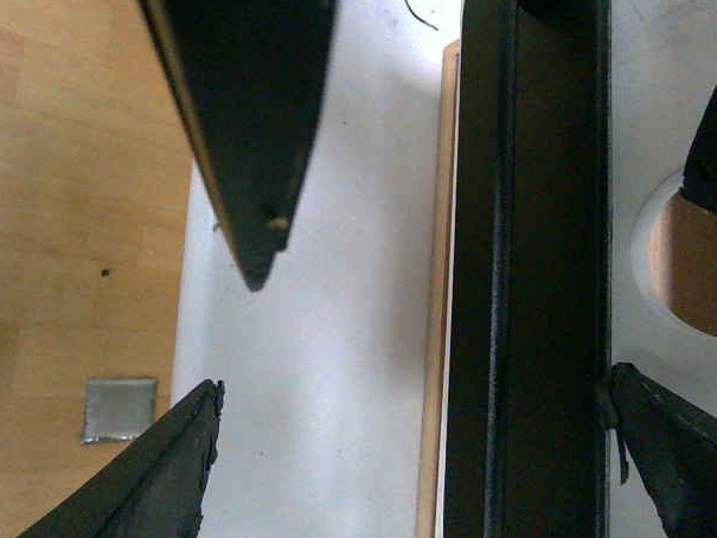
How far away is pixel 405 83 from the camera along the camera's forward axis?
351 mm

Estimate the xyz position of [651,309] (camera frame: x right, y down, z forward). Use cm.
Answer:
(6.8, 0.9, 10.9)

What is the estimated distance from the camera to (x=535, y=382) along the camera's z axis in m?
0.107

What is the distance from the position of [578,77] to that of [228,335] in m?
0.207

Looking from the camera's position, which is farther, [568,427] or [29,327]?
[29,327]

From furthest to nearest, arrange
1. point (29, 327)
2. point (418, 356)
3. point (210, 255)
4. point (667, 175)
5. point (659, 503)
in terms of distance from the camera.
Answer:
point (29, 327), point (418, 356), point (210, 255), point (667, 175), point (659, 503)

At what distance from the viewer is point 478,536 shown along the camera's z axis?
0.104 m

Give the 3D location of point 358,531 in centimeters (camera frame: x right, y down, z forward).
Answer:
(0.0, 16.7, 29.6)

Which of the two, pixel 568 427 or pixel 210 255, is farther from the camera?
pixel 210 255

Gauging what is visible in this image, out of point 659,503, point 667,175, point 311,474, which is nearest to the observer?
point 659,503

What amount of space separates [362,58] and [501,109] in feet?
0.782

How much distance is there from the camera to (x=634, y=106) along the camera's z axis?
4.51 inches

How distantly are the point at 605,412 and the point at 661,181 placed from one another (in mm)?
56

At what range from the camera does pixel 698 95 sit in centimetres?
11.0

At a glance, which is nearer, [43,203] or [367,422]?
[367,422]

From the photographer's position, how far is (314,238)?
0.295 m

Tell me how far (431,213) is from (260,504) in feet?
0.746

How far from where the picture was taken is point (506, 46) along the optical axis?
0.394 feet

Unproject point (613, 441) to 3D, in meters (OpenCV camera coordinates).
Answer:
(0.055, 0.037, 0.100)

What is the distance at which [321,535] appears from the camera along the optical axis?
281 mm

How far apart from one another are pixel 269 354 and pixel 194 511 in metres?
0.184

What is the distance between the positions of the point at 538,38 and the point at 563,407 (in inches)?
3.51

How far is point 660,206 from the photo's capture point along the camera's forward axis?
112mm
